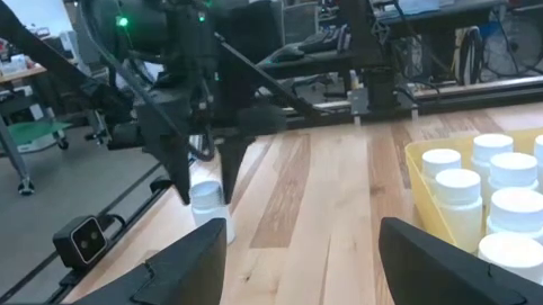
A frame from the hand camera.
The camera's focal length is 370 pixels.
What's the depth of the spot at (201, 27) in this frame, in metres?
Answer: ~0.37 metres
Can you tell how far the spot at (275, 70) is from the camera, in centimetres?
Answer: ~123 centimetres
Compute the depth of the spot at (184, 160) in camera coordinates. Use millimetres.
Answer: ~412 millimetres
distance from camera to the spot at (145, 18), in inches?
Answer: ~13 inches
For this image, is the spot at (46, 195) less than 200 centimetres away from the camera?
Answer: no
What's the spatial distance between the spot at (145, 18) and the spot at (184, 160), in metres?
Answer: ~0.15 metres
